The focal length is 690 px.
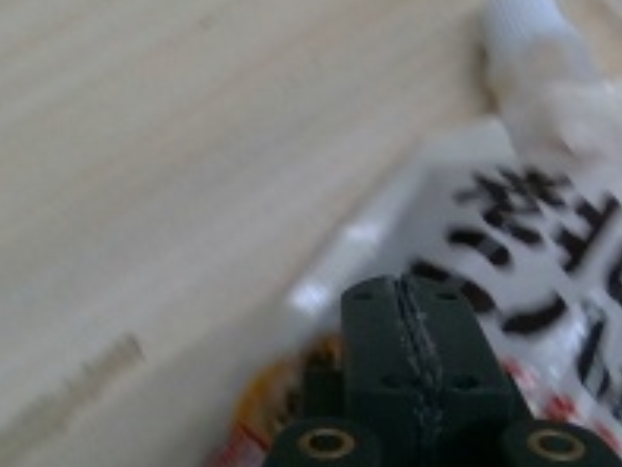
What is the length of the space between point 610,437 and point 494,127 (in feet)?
0.23

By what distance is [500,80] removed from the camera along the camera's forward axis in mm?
156

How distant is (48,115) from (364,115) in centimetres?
7.4

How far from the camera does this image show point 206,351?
5.63 inches

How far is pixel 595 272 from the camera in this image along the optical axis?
129 millimetres

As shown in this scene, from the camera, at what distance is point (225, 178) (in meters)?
0.16

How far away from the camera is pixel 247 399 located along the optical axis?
0.13 metres

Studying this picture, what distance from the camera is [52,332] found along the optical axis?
0.15 metres

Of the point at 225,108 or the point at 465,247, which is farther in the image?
the point at 225,108

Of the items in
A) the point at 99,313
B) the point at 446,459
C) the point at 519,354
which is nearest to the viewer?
the point at 446,459

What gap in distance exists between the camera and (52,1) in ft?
0.58

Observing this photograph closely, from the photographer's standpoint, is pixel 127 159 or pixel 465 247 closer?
pixel 465 247

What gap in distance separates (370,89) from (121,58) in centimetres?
6.0

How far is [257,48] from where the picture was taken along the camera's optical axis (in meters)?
0.17

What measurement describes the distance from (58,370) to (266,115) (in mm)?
73

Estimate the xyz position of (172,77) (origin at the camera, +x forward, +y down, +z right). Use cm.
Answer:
(16.7, -3.7, -3.3)

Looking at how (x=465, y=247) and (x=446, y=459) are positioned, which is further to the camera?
(x=465, y=247)

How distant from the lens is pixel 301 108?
0.531 ft

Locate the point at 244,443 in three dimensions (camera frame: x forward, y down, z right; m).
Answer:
(0.115, 0.036, -0.011)

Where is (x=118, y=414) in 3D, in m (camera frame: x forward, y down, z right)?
(0.139, 0.037, -0.039)

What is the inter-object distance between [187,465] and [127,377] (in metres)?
0.02

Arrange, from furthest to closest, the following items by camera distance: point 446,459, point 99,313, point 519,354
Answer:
point 99,313
point 519,354
point 446,459
